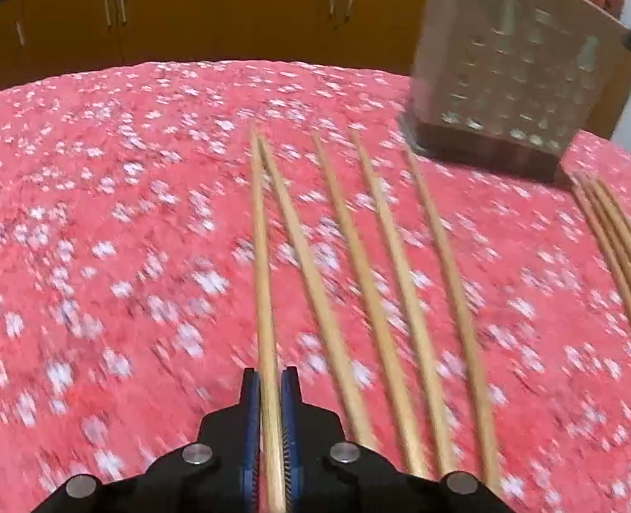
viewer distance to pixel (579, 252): 200 mm.
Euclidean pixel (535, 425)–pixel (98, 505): 153 mm.
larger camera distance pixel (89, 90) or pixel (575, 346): Pixel (89, 90).
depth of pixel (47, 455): 92 mm.
